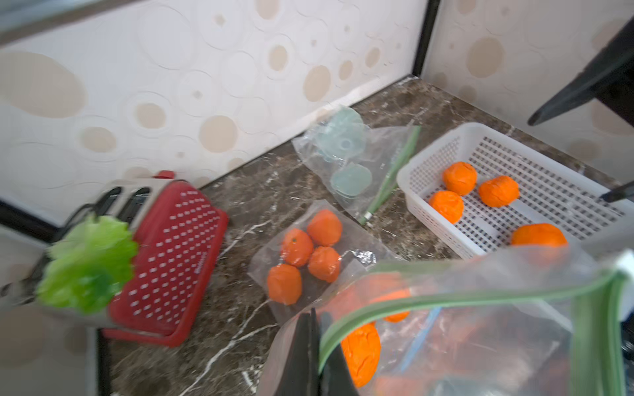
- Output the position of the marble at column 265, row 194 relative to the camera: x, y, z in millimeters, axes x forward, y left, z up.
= 608, 134, 7
